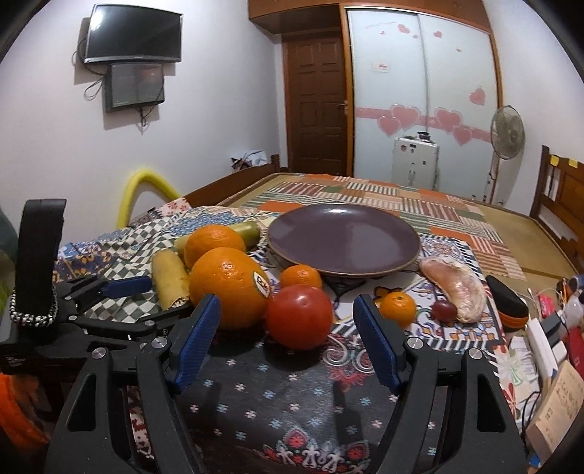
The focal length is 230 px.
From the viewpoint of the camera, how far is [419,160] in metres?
1.422

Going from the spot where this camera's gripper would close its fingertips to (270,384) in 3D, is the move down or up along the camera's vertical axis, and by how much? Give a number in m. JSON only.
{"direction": "down", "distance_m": 0.059}

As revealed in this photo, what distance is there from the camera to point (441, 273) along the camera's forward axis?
0.203 meters

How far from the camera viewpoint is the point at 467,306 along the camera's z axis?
15.5cm

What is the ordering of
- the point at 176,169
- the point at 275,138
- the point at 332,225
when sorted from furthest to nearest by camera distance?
the point at 275,138, the point at 176,169, the point at 332,225

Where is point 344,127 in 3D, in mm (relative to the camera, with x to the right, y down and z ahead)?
(706, -1379, 2406)

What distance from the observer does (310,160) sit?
9.212 feet

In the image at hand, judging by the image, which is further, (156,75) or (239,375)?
(156,75)

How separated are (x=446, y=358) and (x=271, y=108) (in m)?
2.944

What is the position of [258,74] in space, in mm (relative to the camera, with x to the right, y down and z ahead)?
(-302, -1905, 2033)

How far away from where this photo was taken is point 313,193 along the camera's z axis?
1076mm

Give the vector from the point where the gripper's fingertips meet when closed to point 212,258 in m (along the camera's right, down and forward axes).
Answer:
(-0.055, -0.024, 0.032)

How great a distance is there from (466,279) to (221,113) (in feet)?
6.742

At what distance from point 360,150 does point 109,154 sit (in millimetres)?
2038

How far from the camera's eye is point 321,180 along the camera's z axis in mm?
1282

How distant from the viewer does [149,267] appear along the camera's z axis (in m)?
0.252

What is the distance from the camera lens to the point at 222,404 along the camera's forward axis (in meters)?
0.114

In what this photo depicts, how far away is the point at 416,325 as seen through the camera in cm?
16.5

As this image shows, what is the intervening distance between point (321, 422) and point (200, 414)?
0.076 meters

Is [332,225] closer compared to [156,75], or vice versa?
[332,225]

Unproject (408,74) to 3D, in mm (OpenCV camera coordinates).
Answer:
(1108, -1498, 1375)

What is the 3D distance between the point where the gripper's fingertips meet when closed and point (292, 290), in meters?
0.025

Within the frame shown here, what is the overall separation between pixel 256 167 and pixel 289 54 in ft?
7.150

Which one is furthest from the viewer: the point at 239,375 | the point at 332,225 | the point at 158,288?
the point at 332,225

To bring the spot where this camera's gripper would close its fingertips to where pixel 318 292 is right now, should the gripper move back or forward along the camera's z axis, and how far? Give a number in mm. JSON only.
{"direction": "forward", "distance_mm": 23}

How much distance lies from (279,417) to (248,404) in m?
0.022

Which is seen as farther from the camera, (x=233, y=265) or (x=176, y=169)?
(x=176, y=169)
